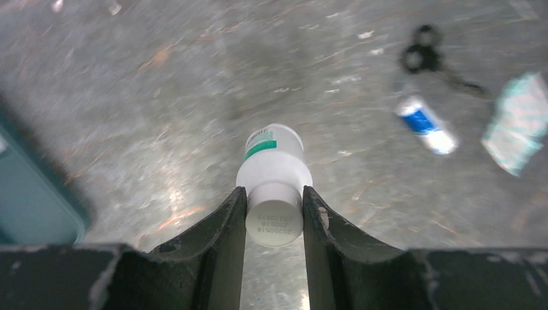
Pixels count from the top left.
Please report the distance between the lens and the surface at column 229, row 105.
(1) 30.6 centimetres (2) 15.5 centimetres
(1)
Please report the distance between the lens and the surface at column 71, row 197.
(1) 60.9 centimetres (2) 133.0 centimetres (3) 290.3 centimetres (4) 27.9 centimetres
(4)
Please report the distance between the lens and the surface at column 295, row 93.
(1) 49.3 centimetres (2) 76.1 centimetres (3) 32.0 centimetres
(3)
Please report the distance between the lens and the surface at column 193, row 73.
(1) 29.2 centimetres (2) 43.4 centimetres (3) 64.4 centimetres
(1)
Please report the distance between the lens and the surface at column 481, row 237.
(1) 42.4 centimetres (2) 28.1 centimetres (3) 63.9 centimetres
(1)
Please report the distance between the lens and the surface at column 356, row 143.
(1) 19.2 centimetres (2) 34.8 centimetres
(2)
